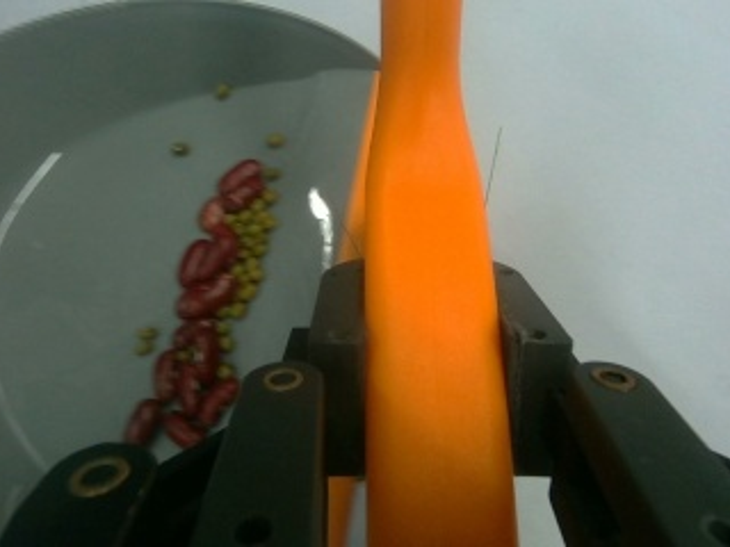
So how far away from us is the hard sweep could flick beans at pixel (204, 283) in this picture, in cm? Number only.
16

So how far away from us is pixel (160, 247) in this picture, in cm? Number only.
17

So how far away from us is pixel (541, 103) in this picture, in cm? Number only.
18

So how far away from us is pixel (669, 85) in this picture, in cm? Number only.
18

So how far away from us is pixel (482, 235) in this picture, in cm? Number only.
9

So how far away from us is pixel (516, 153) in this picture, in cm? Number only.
17

